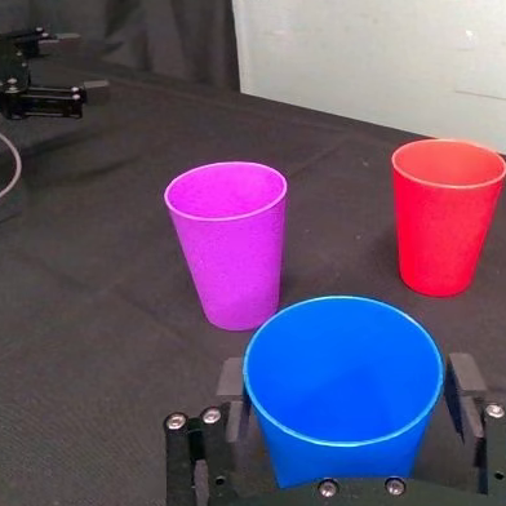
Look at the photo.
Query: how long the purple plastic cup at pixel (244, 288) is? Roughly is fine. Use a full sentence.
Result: The maximum extent of the purple plastic cup at pixel (244, 288) is roughly 9 centimeters.
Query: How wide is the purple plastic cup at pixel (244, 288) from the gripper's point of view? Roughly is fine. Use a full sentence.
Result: The purple plastic cup at pixel (244, 288) is approximately 5 centimeters in width.
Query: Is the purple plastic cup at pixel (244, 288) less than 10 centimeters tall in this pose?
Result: Yes
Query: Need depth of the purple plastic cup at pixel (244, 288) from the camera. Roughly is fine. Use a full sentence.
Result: The z-distance from the camera to the purple plastic cup at pixel (244, 288) is 27 centimeters.
